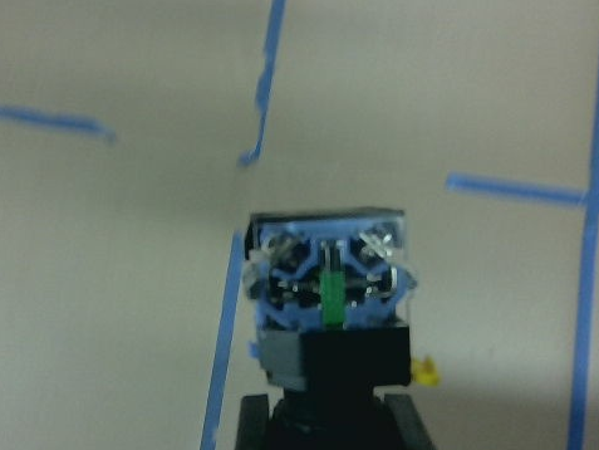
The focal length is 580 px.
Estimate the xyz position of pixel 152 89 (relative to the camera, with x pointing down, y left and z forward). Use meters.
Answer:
(-0.098, 0.107, 0.420)

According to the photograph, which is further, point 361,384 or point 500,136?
point 500,136

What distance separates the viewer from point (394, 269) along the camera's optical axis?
0.126 m

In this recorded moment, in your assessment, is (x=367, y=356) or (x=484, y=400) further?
(x=484, y=400)

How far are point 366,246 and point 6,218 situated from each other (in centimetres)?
35.9

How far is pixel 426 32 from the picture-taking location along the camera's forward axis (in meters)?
0.426

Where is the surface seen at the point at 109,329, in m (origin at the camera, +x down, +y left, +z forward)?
(0.072, 0.131, 0.398)

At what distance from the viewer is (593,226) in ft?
1.336

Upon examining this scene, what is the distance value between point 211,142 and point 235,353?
0.149 m

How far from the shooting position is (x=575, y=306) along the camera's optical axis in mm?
401

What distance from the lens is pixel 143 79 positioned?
16.58 inches

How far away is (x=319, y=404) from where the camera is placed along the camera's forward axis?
125mm

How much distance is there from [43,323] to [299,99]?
0.239 metres

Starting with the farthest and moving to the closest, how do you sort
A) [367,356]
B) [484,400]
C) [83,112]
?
[83,112]
[484,400]
[367,356]

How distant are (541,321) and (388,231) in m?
0.313

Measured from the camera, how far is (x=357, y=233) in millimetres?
127

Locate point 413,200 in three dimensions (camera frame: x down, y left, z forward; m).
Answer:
(-0.017, -0.080, 0.410)

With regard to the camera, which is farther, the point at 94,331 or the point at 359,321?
the point at 94,331

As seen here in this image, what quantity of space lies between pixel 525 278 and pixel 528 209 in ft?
0.157

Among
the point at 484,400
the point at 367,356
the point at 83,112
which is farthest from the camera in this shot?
the point at 83,112

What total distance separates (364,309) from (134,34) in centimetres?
36.7

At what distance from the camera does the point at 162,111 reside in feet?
1.371

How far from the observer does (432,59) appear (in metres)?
0.423
